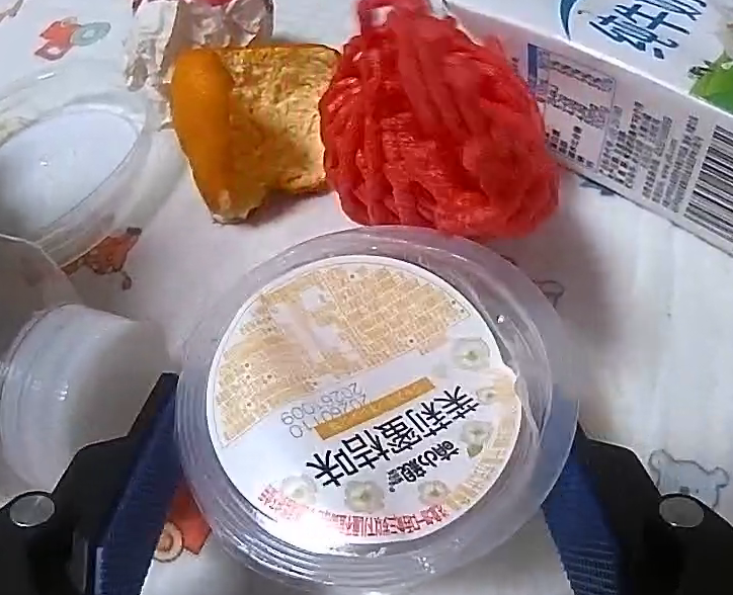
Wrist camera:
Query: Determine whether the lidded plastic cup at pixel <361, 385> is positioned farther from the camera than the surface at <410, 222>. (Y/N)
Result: N
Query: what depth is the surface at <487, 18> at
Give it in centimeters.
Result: 15.6
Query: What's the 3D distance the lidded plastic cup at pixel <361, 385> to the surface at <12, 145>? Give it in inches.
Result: 7.3
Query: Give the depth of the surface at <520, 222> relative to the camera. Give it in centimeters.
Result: 12.6
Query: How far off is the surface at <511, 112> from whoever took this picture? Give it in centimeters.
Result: 12.0
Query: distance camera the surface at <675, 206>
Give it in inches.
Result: 6.0
